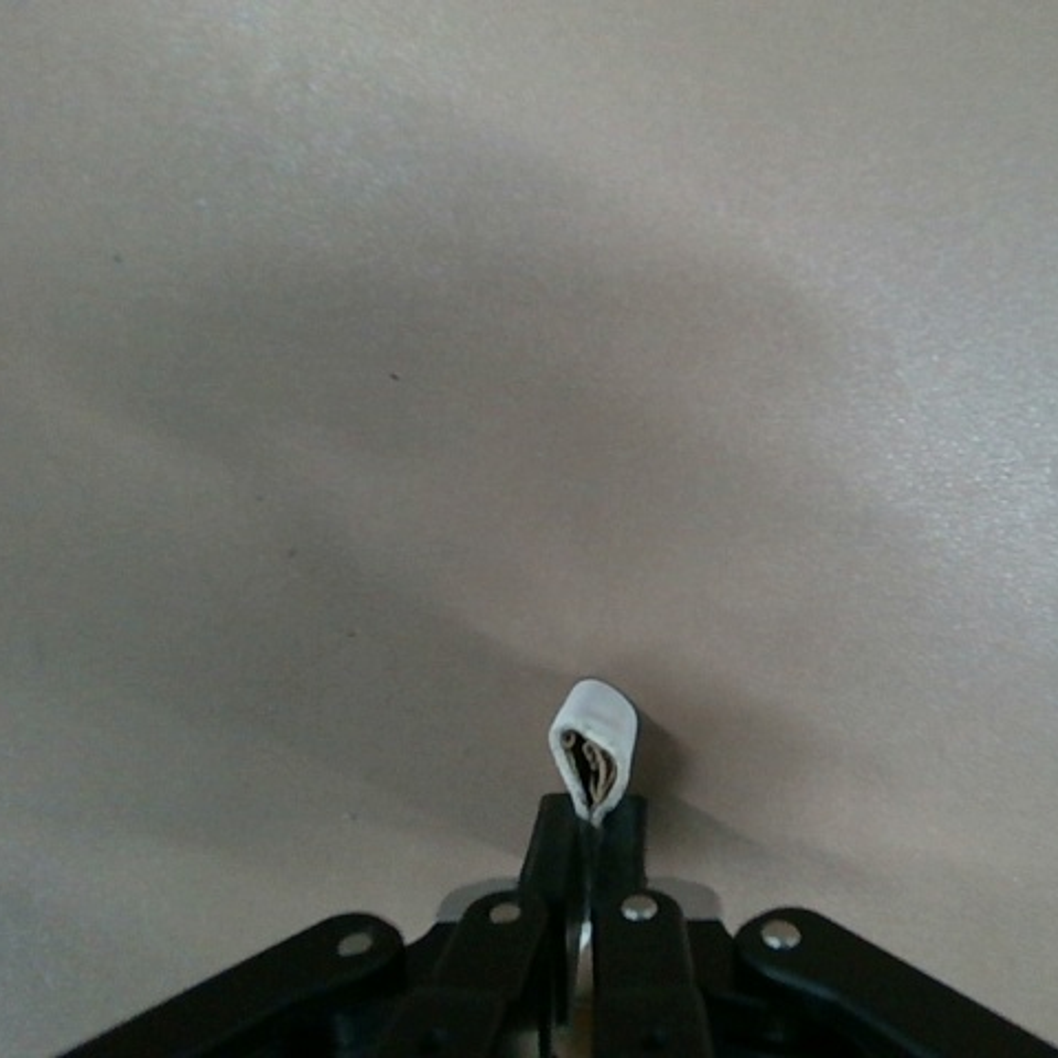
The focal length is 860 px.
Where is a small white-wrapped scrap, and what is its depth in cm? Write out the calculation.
Position in the image: (598, 746)
Endpoints: (579, 816), (602, 681)
Size in pixels = √((602 − 579)² + (816 − 681)²) = 137 px
Actual size ≈ 2.4 cm
Depth = focal length × actual size ÷ size in pixels = 860 × 2.4 ÷ 137 = 15.1 cm
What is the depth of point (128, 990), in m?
0.18
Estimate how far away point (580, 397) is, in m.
0.15
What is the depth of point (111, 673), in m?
0.17
